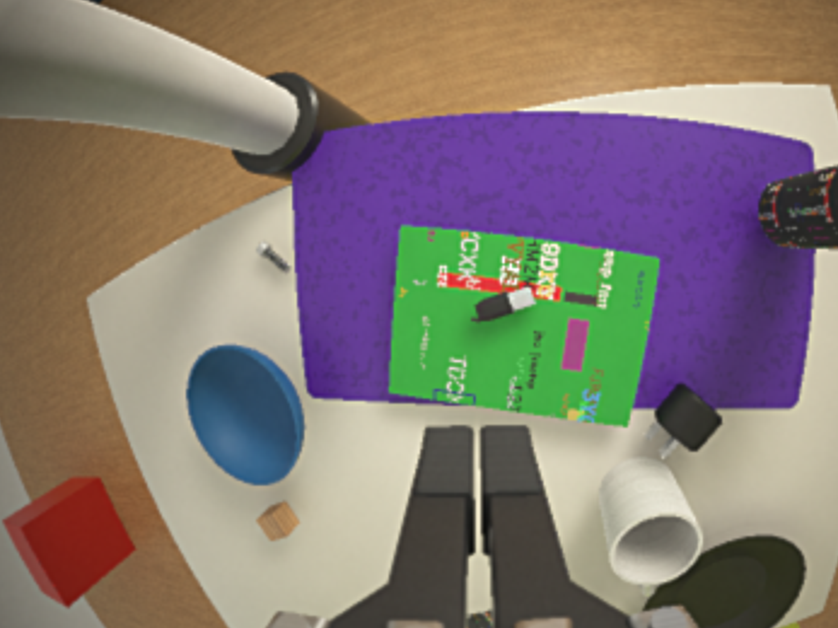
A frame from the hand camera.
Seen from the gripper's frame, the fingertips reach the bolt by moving 6.6 inches to the left, 0.1 inches up and 10.0 inches forward.
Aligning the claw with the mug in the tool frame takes 5.6 inches to the right and 8.1 inches down.
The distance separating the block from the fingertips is 14.4 inches.
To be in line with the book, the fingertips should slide 1.6 inches to the right.
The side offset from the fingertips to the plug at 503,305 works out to 0.7 inches to the right.
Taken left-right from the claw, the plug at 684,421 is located 5.7 inches to the right.
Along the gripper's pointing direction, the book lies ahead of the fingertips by 8.1 inches.
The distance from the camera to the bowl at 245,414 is 14.2 inches.
